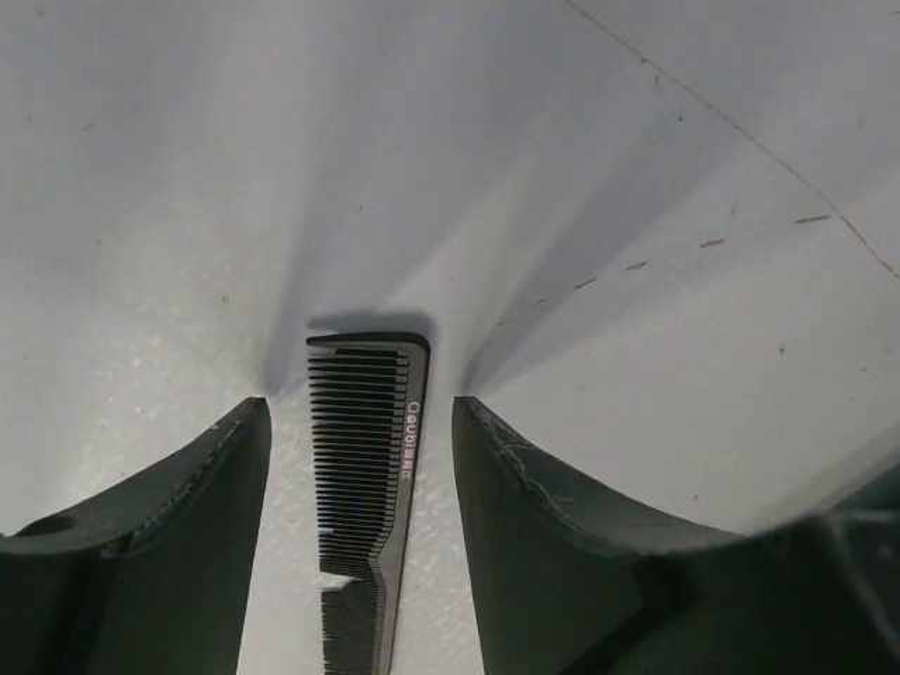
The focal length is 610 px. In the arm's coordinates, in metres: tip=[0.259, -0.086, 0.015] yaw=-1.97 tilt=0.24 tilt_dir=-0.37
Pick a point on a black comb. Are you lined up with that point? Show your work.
Black comb: at (366, 373)
Where the gripper would land: (358, 401)
Error right in the image ≈ 0.001 m
Error up in the image ≈ 0.009 m
Image right, in the arm's axes = (cos(yaw), sin(yaw)) = (cos(-1.97), sin(-1.97)) = (-0.389, -0.921)
Image up, in the arm's axes = (-sin(yaw), cos(yaw)) = (0.921, -0.389)
Move = error right · image right + error up · image up = 0.001 · (-0.389, -0.921) + 0.009 · (0.921, -0.389) = (0.008, -0.004) m
Goal = tip + move = (0.259, -0.086) + (0.008, -0.004) = (0.267, -0.090) m
Length of the move = √(0.008² + (-0.004)²) = 0.009 m
Lined up (within 0.02 m)? 0.009 < 0.02, so yes
